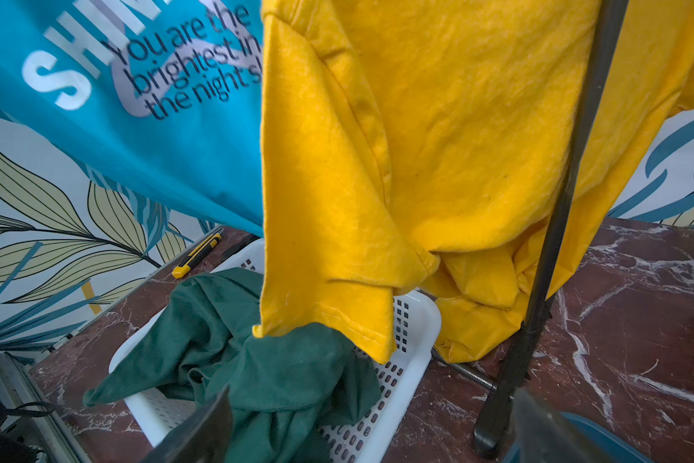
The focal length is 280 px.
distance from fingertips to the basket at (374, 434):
184 mm
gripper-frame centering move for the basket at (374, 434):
right by 1 mm and down by 161 mm
